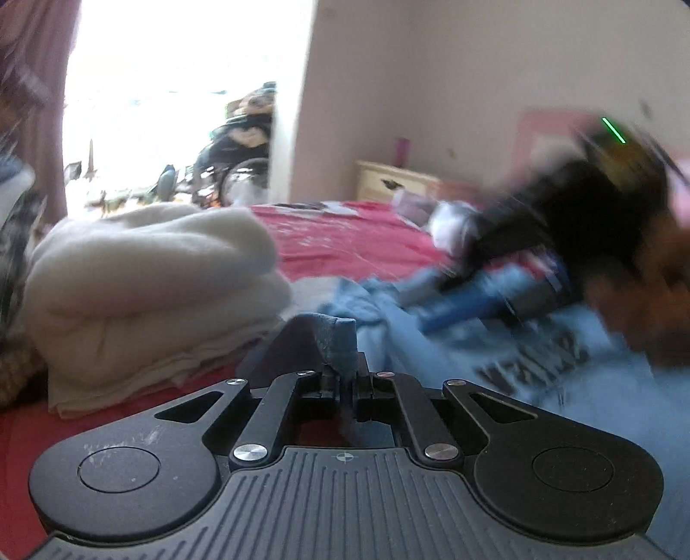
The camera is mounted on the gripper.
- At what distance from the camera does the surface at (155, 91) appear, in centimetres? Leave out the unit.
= 217.3
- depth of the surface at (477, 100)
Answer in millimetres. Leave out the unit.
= 1461
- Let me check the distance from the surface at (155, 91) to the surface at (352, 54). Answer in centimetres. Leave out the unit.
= 195.7
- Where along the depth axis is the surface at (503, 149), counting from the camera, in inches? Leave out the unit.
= 56.3
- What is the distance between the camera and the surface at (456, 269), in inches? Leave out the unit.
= 6.5
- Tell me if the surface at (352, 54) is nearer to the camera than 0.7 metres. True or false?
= False
